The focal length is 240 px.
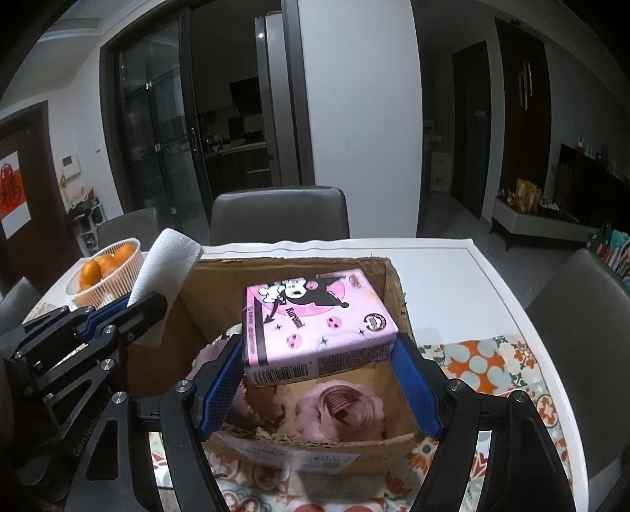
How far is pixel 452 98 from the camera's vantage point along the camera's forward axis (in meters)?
2.39

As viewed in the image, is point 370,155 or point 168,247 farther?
point 370,155

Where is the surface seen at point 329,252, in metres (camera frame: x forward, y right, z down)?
(0.504, 0.031, -0.007)

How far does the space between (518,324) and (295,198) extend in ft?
1.74

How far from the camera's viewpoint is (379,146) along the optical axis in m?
1.14

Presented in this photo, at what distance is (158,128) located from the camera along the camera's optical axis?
4.151ft

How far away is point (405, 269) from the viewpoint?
0.43 m

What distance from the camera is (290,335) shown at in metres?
0.10

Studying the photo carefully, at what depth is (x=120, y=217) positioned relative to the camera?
65.7cm

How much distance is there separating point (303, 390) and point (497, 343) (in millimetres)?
276

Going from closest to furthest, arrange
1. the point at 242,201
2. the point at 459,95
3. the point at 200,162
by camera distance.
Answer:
the point at 242,201 → the point at 200,162 → the point at 459,95

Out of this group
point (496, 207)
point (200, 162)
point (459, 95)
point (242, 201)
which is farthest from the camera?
point (459, 95)

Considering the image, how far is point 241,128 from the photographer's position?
322.1 centimetres

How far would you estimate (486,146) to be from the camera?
6.264ft

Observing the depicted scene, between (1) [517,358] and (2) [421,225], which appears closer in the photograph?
(1) [517,358]

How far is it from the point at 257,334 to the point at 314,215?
1.560ft

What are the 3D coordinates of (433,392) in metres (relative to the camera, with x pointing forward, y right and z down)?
(0.066, 0.040, 0.046)

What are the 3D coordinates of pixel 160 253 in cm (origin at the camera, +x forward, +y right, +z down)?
(13.2, -9.8, -0.3)

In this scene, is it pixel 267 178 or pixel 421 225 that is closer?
pixel 421 225

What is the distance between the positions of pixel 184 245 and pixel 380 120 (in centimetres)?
122.3

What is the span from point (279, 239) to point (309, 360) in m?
0.50

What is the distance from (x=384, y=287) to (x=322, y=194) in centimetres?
39.1

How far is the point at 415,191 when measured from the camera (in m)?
1.24
